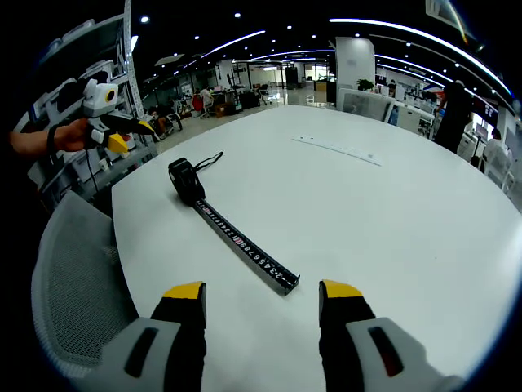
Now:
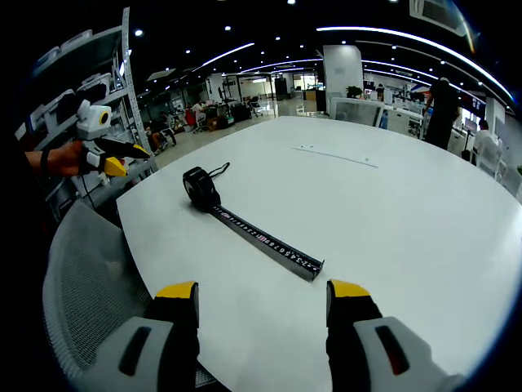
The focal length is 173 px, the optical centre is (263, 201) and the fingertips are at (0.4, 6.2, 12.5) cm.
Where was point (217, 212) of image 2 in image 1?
[199, 207]
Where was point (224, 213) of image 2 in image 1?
[206, 208]
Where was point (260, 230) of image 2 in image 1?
[238, 231]
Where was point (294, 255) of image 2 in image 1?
[269, 264]
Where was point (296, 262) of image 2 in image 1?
[270, 273]
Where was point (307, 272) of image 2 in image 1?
[280, 285]
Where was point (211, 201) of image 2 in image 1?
[195, 194]
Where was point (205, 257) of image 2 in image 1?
[182, 255]
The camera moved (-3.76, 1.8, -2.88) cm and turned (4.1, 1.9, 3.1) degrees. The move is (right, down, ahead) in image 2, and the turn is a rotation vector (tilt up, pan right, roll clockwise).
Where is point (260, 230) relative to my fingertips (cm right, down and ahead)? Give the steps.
In image 1: (238, 231)
Lens distortion: small
Corrected for the turn = (238, 231) rotated by (-4.1, -1.9, -3.1) degrees = (234, 246)
Shift in x = 234 - 260 = -26 px
Pixels from centre = 234 - 263 = -29 px
Depth = (focal length * move right - pixels from centre * move ahead) / shift = (173 * (-3.76) - (-29) * (-2.88)) / (-26) = (-650.48 - 83.52) / (-26) = -734 / (-26) = 28.2 cm
Right of the camera = (x - centre x) * depth / focal length = (260 - 263) * 28.2 / 173 = -0.5 cm
Down from the camera = (y - centre y) * depth / focal length = (230 - 201) * 28.2 / 173 = 4.7 cm
From the fingertips = (right, down, depth) - fingertips = (-0.5, 4.7, 28.2) - (0.4, 6.2, 12.5) = (-0.9, -1.5, 15.7) cm
Between the fingers? no
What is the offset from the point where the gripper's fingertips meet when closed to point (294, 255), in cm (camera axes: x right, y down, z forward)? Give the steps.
In image 1: (269, 264)
Lens distortion: small
Corrected for the turn = (269, 264) rotated by (-4.1, -1.9, -3.1) degrees = (267, 278)
Shift in x = 267 - 294 = -27 px
Pixels from centre = 267 - 263 = 4 px
Depth = (focal length * move right - pixels from centre * move ahead) / shift = (173 * (-3.76) - 4 * (-2.88)) / (-27) = (-650.48 - (-11.52)) / (-27) = -638.96 / (-27) = 23.7 cm
Right of the camera ~ 4.4 cm
Down from the camera ~ 7.6 cm
From the fingertips = (right, down, depth) - fingertips = (4.4, 7.6, 23.7) - (0.4, 6.2, 12.5) = (4.0, 1.4, 11.2) cm
Between the fingers? no
